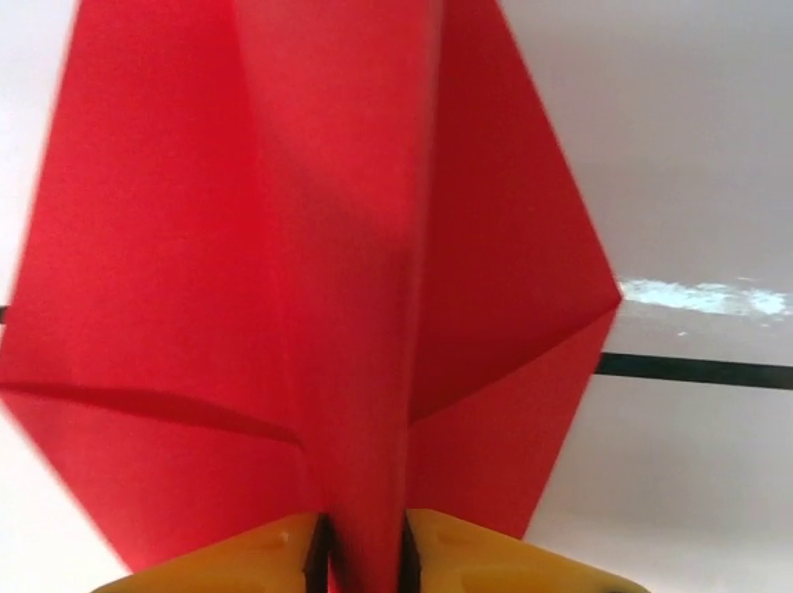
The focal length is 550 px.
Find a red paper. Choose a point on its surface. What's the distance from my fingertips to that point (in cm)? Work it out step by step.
Where the fingertips would meet: at (361, 539), depth ~ 9.3 cm
Red paper: at (364, 227), depth ~ 9.6 cm
Forward = object depth - fingertip depth = 9.6 - 9.3 = 0.3 cm
Right of the fingertips ~ 0.1 cm
Down from the fingertips ~ -5.4 cm
Straight-line distance = sqrt(forward**2 + right**2 + down**2) = sqrt(0.3**2 + 0.1**2 + (-5.4)**2) = 5.4 cm
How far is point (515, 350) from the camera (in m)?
0.097
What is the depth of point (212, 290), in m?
0.106
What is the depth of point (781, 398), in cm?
9.2
